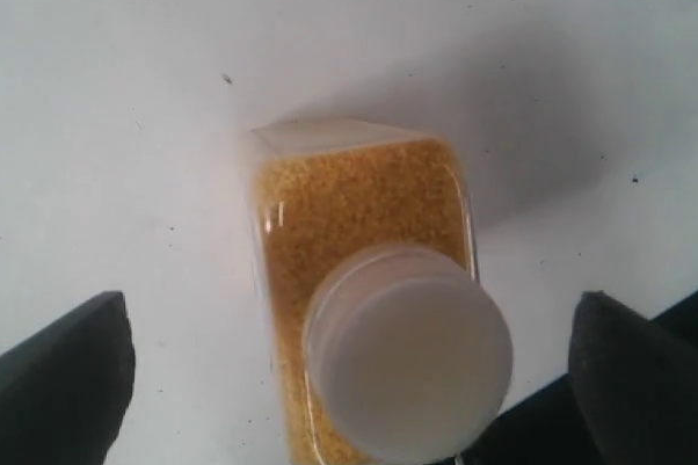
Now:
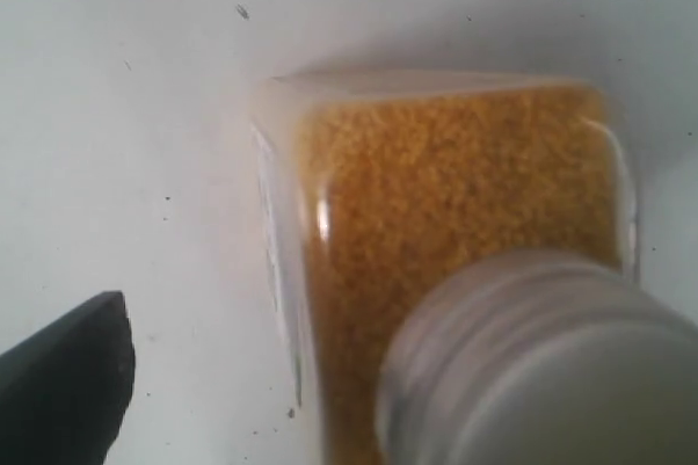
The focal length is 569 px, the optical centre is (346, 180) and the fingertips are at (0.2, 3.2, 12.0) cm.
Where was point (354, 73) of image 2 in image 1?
[305, 128]
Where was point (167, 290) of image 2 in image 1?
[170, 304]
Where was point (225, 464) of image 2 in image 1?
[225, 449]
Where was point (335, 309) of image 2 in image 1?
[282, 290]
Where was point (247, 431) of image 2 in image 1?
[243, 421]
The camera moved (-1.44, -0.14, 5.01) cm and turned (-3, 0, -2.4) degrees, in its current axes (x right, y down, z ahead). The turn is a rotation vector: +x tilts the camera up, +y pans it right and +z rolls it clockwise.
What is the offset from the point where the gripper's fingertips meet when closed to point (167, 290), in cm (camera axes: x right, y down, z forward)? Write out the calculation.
Same point in image 1: (170, 304)
Lens distortion: small
With the camera's turn undone = (170, 304) rotated by (3, 0, 2.4) degrees = (167, 266)
Parallax in y = 266 - 290 = -24 px
Pixels from centre = 266 - 180 = 86 px
Depth = (focal length × move down - pixels from centre × move ahead) / parallax = (569 × (-0.14) - 86 × 5.01) / (-24) = (-79.66 - 430.86) / (-24) = -510.52 / (-24) = 21.3 cm
Right of the camera = (x - centre x) × depth / focal length = (167 - 346) × 21.3 / 569 = -6.7 cm
Down from the camera = (y - centre y) × depth / focal length = (290 - 180) × 21.3 / 569 = 4.1 cm
From the fingertips = (right, down, depth) - fingertips = (-6.7, 4.1, 21.3) - (0.2, 3.2, 12.0) = (-6.9, 0.9, 9.3) cm
Is that point where the fingertips would close? no
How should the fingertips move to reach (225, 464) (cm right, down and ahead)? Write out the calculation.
Same point in image 1: (225, 449)
Lens distortion: small
With the camera's turn undone = (225, 449) rotated by (3, 0, 2.4) degrees = (217, 408)
Parallax in y = 408 - 464 = -56 px
Pixels from centre = 408 - 180 = 228 px
Depth = (focal length × move down - pixels from centre × move ahead) / parallax = (569 × (-0.14) - 228 × 5.01) / (-56) = (-79.66 - 1142.28) / (-56) = -1221.94 / (-56) = 21.8 cm
Right of the camera = (x - centre x) × depth / focal length = (225 - 346) × 21.8 / 569 = -4.6 cm
Down from the camera = (y - centre y) × depth / focal length = (464 - 180) × 21.8 / 569 = 10.9 cm
From the fingertips = (right, down, depth) - fingertips = (-4.6, 10.9, 21.8) - (0.2, 3.2, 12.0) = (-4.8, 7.7, 9.8) cm
Is that point where the fingertips would close? no
